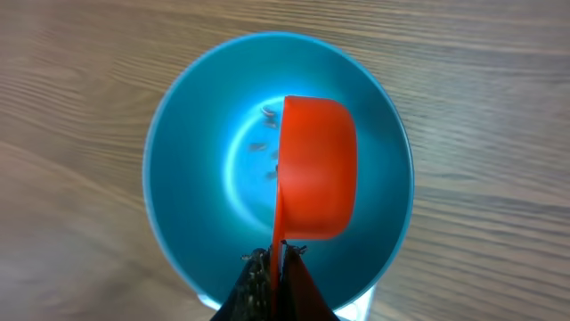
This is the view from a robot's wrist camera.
- Would the gripper still be short of the light blue bowl near (x=210, y=190) after advancing 20 centimetres in the direction it points? Yes or no?
- No.
- lateral offset of the light blue bowl near (x=210, y=190) from the gripper fingers? Measure in centimeters. Use a full sentence.
- The side-to-side move that centers the gripper on the light blue bowl near (x=210, y=190) is 5.9 centimetres left.
